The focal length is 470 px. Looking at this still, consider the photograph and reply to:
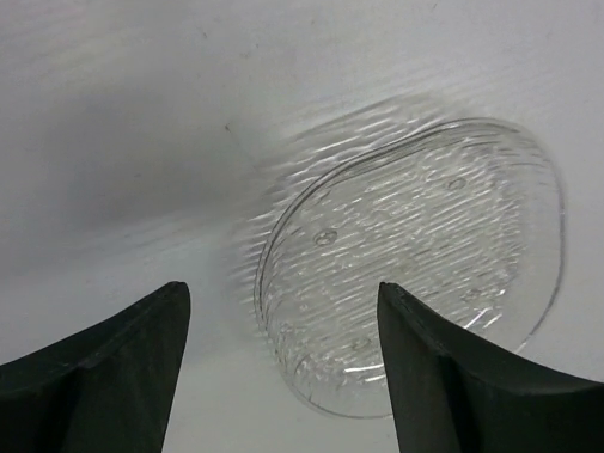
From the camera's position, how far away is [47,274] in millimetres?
182

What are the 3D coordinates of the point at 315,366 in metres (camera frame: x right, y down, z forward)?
(0.007, 0.071, 0.236)

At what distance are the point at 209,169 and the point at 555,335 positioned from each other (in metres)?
0.23

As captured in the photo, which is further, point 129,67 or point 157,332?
point 129,67

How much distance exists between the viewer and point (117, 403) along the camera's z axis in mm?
92

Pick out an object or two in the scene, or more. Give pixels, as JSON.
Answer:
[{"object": "clear plate", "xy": [415, 261]}]

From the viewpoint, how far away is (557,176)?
0.746 feet

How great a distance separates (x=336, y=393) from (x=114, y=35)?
19.6cm

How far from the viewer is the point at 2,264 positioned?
0.578 ft

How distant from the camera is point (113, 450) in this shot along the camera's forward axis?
0.292 ft

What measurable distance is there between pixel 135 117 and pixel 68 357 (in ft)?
0.35

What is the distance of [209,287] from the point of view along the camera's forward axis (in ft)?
0.66

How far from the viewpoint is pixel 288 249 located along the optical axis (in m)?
0.20

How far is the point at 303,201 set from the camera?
19.8 centimetres

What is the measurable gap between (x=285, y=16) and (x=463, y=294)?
161 mm

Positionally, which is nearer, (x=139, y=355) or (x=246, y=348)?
(x=139, y=355)

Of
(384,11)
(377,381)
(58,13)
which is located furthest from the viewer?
(377,381)

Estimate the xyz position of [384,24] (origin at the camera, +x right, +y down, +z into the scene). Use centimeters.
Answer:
(3.1, -7.6, 17.8)
